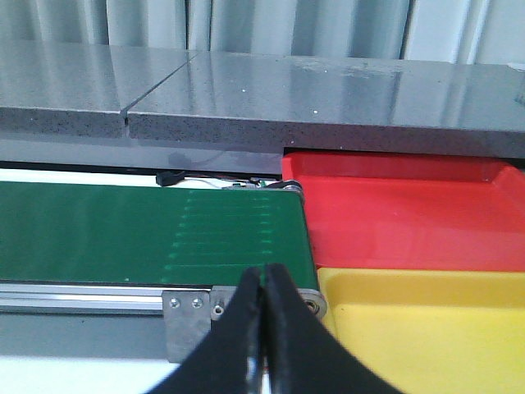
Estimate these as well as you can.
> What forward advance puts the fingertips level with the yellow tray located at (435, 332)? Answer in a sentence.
The along-axis distance from the fingertips to the yellow tray located at (435, 332) works out to 17.9cm.
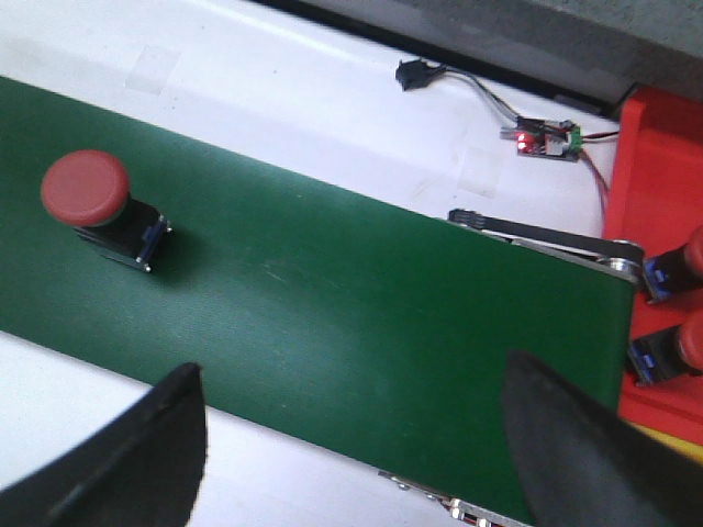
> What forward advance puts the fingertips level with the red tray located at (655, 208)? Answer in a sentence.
The along-axis distance from the fingertips to the red tray works out to 30.2cm.
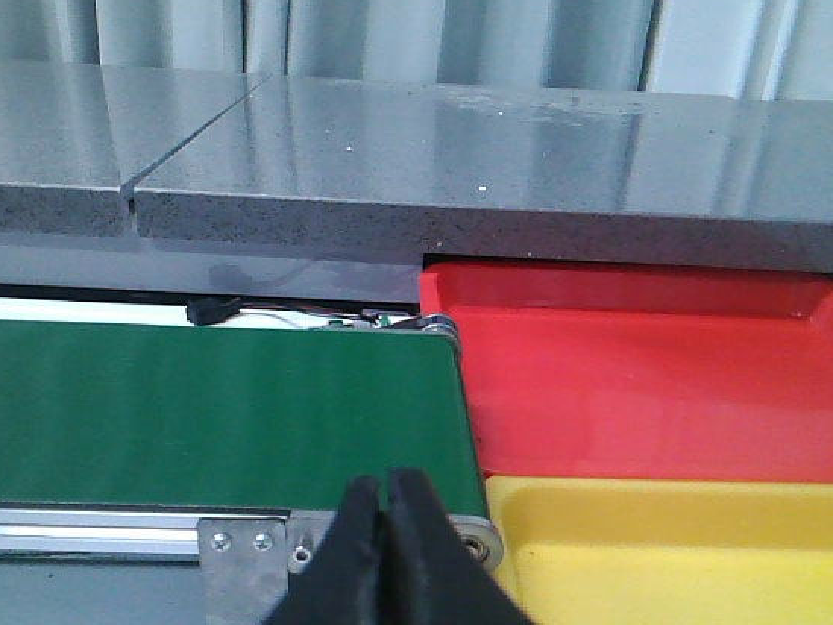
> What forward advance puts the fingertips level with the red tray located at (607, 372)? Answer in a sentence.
The along-axis distance from the fingertips to the red tray located at (607, 372) works out to 36.9cm.
